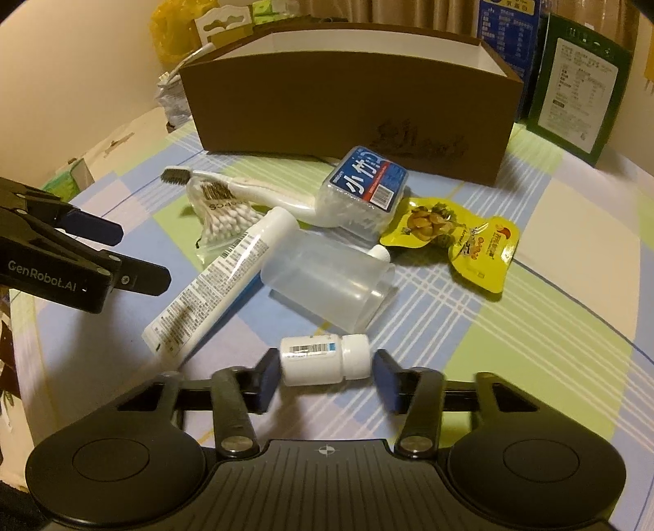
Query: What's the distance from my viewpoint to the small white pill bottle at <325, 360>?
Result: 133 mm
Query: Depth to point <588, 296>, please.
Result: 182 mm
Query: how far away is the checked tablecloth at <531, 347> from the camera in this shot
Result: 167 mm
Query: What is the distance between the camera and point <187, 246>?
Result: 238 mm
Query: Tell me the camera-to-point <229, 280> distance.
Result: 191 mm
